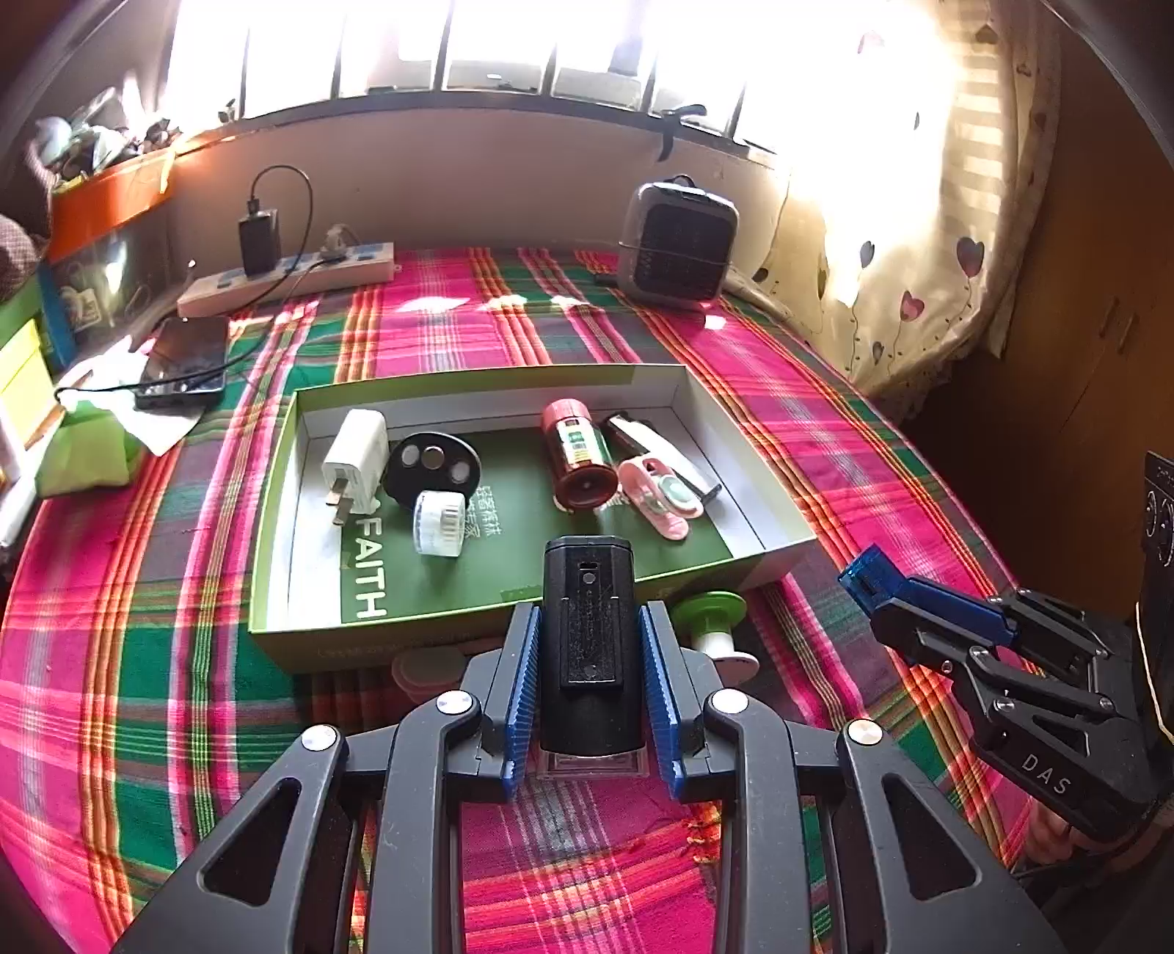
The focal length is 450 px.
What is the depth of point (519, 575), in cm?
19.6
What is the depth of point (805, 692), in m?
0.179
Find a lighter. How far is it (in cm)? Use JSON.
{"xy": [646, 439], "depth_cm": 26.0}
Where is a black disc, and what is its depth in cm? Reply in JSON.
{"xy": [434, 461], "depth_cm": 20.0}
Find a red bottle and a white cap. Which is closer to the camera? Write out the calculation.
Red bottle: at (579, 456), depth ≈ 21.0 cm
White cap: at (439, 523), depth ≈ 17.6 cm
Depths: 17.6 < 21.0
Closer: white cap
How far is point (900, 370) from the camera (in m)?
0.551
